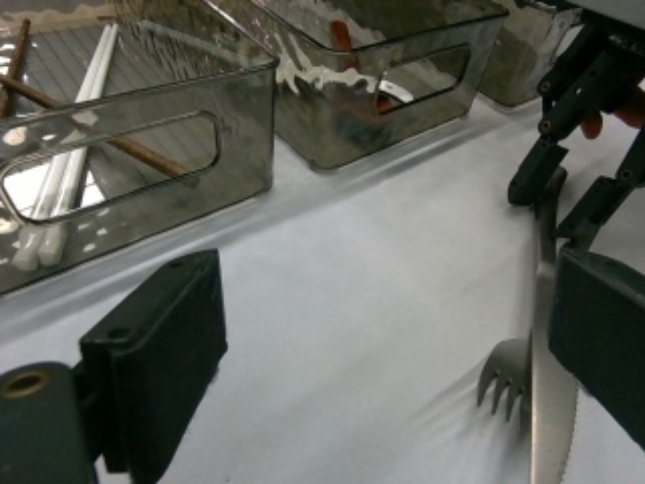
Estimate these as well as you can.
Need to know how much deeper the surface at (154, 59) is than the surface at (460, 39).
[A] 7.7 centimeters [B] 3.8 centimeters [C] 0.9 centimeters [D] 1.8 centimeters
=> A
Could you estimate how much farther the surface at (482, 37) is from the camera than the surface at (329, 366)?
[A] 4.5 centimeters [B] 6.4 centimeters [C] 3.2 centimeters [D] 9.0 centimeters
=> D
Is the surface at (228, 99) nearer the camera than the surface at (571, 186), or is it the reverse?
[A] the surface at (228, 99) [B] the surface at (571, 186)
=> A
